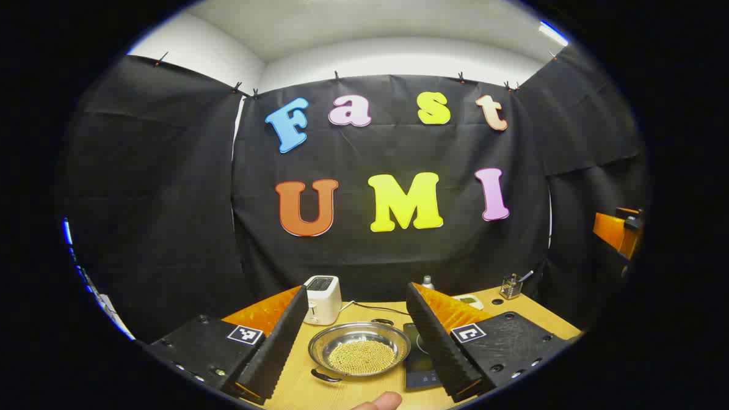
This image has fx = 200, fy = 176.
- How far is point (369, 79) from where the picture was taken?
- 1.038 m.
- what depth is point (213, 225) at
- 0.743 m.
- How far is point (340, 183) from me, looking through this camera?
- 0.945 m.
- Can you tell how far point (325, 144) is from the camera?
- 0.975 m.
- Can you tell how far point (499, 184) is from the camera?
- 0.833 m.
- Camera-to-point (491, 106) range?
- 0.874 m.
